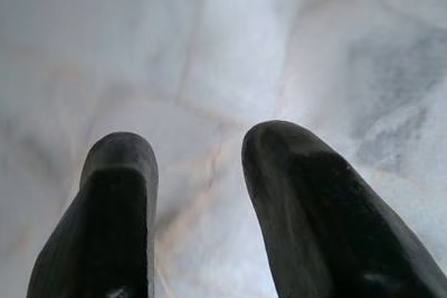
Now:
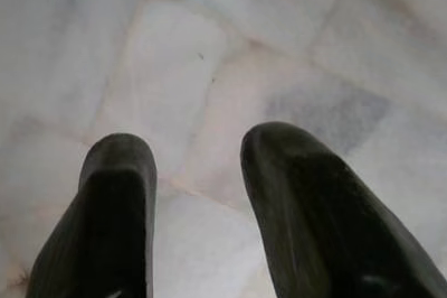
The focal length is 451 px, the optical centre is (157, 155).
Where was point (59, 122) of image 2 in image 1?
[148, 85]
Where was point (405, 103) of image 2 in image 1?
out of view
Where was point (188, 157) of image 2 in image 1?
[278, 107]
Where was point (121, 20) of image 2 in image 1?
out of view
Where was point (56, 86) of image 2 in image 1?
[140, 51]
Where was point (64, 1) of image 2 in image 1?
out of view
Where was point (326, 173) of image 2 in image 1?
on the gripper
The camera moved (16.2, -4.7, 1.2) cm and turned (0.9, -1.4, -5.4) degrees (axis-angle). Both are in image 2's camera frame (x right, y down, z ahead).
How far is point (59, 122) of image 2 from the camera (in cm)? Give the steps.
Same point in image 1: (148, 85)
Lens distortion: small
Corrected for the turn = (148, 85) rotated by (-0.9, 1.4, 5.4) degrees = (165, 92)
Disparity in x = 165 - 59 = 106 px
Pixels from centre = 165 - 157 = 8 px
Depth = (focal length * move right - pixels from centre * move ahead) / disparity = (451 * 16.2 - 8 * 1.2) / 106 = (7306.2 - 9.6) / 106 = 7296.6 / 106 = 68.8 cm
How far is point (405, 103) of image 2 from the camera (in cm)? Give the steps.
Same point in image 1: out of view, so can't triangulate
Depth by eye ≈ 68.9 cm
